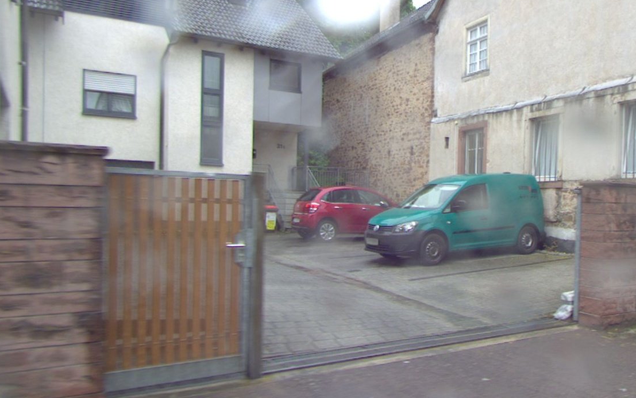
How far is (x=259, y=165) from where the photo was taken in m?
21.7

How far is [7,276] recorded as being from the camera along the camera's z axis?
3.62m

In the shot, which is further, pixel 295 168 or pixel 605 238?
pixel 295 168

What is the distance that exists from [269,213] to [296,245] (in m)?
4.91

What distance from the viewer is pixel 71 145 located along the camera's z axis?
1770 cm

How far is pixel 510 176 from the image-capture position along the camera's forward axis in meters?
12.3

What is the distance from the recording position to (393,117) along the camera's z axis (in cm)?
1996

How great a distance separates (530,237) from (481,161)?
10.7 feet

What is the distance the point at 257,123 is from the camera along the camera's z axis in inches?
834

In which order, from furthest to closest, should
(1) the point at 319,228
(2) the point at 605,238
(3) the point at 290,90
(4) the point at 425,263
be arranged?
(3) the point at 290,90
(1) the point at 319,228
(4) the point at 425,263
(2) the point at 605,238

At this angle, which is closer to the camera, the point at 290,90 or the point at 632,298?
the point at 632,298

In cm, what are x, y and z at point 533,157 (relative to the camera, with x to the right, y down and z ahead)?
(530, -99, 1342)

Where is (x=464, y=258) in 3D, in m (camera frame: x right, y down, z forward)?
(3.00, 1.16, 11.25)

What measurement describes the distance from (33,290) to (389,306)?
14.6 ft

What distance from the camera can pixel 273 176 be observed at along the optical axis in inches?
862

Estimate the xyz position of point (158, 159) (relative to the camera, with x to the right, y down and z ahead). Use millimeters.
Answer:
(-4969, -1192, 18657)

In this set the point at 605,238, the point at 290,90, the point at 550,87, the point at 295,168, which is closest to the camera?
the point at 605,238

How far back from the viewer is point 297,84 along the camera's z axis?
19.9 metres

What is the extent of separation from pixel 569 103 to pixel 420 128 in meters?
6.47

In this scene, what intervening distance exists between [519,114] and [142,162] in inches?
462

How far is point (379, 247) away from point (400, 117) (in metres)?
8.97

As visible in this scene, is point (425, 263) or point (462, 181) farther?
point (462, 181)

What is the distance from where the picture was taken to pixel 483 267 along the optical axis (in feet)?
33.3
